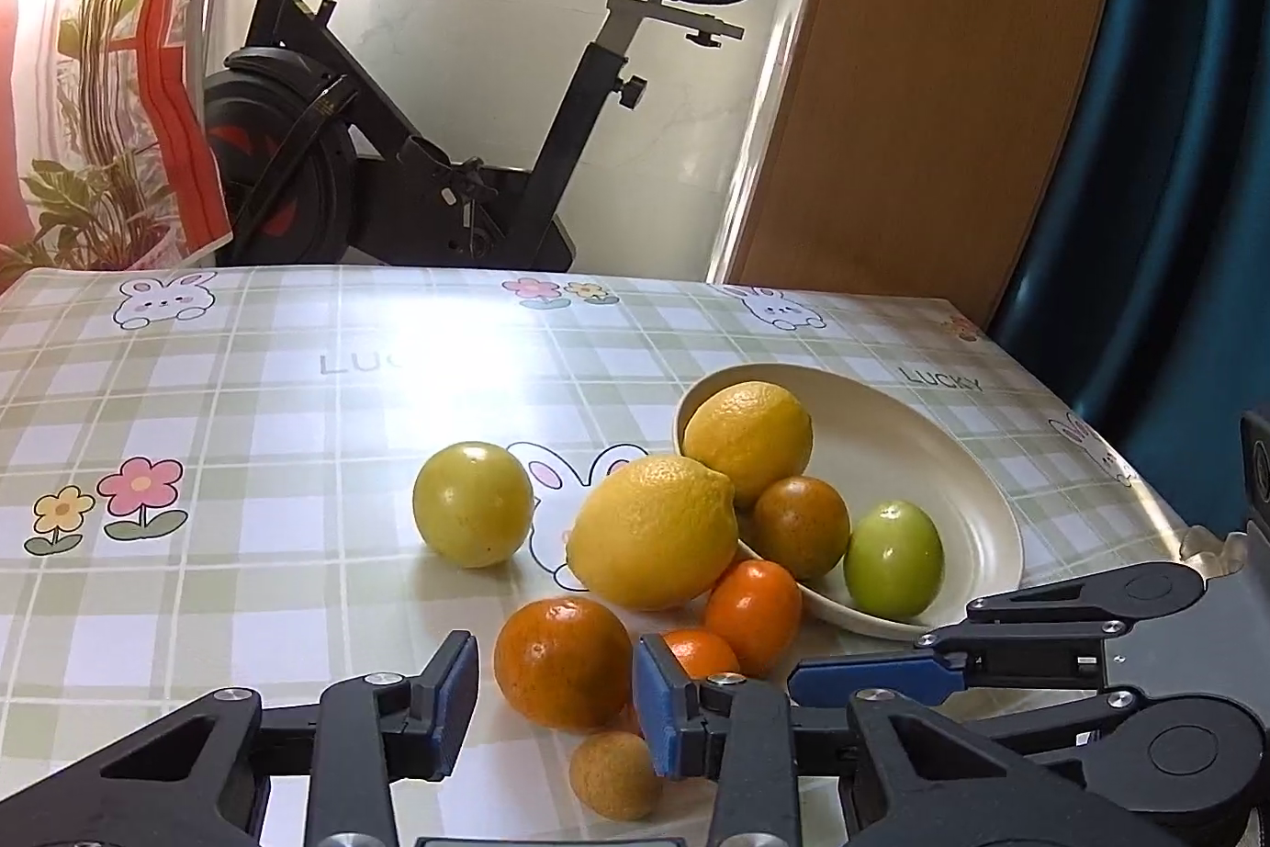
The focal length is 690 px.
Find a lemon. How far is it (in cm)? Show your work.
Location: (655, 531)
Opposite edges: (585, 498), (726, 568)
Size in pixels = √((726 - 585)² + (568 - 498)²) = 157 px
Actual size ≈ 5.6 cm
Distance = focal length · actual size / size in pixels = 690 · 5.6 / 157 = 24.6 cm
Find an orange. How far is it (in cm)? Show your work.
Location: (563, 655)
Opposite edges: (562, 597), (562, 728)
Size in pixels = 728 - 597 = 131 px
Actual size ≈ 4.1 cm
Distance = focal length · actual size / size in pixels = 690 · 4.1 / 131 = 21.6 cm
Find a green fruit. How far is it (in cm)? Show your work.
Location: (471, 493)
Opposite edges: (473, 442), (473, 568)
Size in pixels = 568 - 442 = 126 px
Actual size ≈ 4.6 cm
Distance = focal length · actual size / size in pixels = 690 · 4.6 / 126 = 25.2 cm
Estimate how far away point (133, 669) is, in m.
0.201
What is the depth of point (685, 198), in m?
1.243
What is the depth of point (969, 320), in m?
0.671
